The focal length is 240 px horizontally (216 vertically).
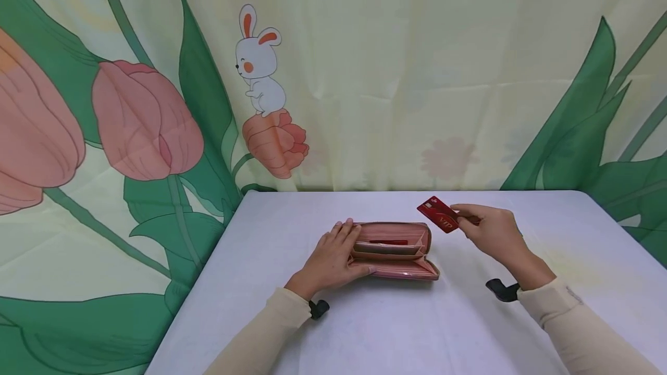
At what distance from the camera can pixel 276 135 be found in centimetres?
69.0

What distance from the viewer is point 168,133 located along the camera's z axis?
558 millimetres

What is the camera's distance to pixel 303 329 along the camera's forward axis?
47.6cm

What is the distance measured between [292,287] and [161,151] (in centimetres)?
44.5

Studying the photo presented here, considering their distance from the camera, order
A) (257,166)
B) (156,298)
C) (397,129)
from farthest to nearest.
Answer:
(257,166) → (397,129) → (156,298)

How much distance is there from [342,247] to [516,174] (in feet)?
1.85

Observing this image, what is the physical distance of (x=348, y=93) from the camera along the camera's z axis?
22.47 inches

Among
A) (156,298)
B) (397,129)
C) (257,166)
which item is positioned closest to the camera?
(156,298)

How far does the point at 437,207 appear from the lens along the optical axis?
0.50 meters

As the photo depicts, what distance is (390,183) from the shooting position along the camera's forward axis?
77.9 cm

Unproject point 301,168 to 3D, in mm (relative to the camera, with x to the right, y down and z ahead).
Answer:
(-94, -68, 794)

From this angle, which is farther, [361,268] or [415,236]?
[415,236]

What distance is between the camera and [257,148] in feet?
2.32

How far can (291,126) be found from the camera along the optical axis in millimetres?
690

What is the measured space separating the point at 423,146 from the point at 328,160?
272 millimetres

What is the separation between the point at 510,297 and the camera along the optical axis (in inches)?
15.70

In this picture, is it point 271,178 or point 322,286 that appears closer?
point 322,286

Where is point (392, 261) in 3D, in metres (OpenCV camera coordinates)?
(0.140, 0.182, 0.546)

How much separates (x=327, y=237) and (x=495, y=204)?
0.51 m

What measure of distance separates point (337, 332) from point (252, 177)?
572 millimetres

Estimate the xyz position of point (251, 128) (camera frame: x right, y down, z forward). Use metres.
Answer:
(-0.206, -0.173, 0.640)

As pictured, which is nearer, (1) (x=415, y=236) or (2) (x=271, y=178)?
(1) (x=415, y=236)

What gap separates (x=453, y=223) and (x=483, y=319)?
20.3 centimetres
